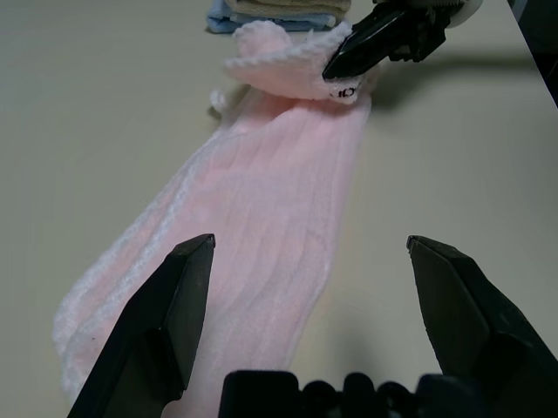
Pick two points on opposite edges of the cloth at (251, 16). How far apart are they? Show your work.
True size ≈ 17.3 cm
Endpoints: (207, 16), (333, 16)
Size in pixels = 333 − 207 = 126 px
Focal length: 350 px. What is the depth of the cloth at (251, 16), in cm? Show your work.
Distance from the camera = focal length × true size ÷ size in pixels = 350 × 17.3 ÷ 126 = 48.1 cm
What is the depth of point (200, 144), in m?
0.294
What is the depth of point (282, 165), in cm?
25.5
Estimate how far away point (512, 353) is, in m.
0.070
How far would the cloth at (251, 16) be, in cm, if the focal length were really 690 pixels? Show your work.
Distance from the camera = focal length × true size ÷ size in pixels = 690 × 17.3 ÷ 126 = 94.7 cm
